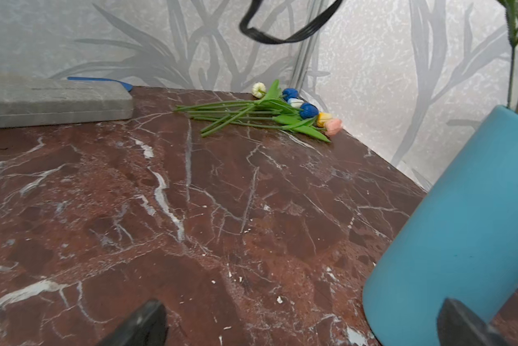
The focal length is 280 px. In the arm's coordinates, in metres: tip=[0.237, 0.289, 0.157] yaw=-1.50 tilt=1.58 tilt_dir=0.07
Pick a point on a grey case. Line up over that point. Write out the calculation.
Grey case: at (14, 102)
Going straight down, the gripper lands: below the picture
Offset right in the picture ≈ -0.322 m
Offset up in the picture ≈ 0.269 m
Picture right, in the arm's axes = (cos(yaw), sin(yaw)) = (cos(-1.50), sin(-1.50)) = (0.071, -0.997)
Picture up, in the arm's axes = (-sin(yaw), cos(yaw)) = (0.997, 0.071)
Move = offset right × picture right + offset up × picture up = -0.322 × (0.071, -0.997) + 0.269 × (0.997, 0.071) = (0.245, 0.340) m
New position = tip + move = (0.237, 0.289) + (0.245, 0.340) = (0.482, 0.629) m
Length of the move = √(0.245² + 0.340²) = 0.419 m
Already lined up (within 0.02 m)? 0.419 ≥ 0.02, so no
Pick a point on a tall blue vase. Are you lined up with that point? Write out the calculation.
Tall blue vase: at (494, 211)
Going straight down, the gripper lands: below the picture
Offset right in the picture ≈ 0.139 m
Offset up in the picture ≈ 0.090 m
Picture right, in the arm's axes = (cos(yaw), sin(yaw)) = (cos(-1.50), sin(-1.50)) = (0.071, -0.997)
Picture up, in the arm's axes = (-sin(yaw), cos(yaw)) = (0.997, 0.071)
Move = offset right × picture right + offset up × picture up = 0.139 × (0.071, -0.997) + 0.090 × (0.997, 0.071) = (0.100, -0.132) m
New position = tip + move = (0.237, 0.289) + (0.100, -0.132) = (0.337, 0.157) m
Length of the move = √(0.100² + (-0.132)²) = 0.166 m
Lined up (within 0.02 m)? 0.166 ≥ 0.02, so no
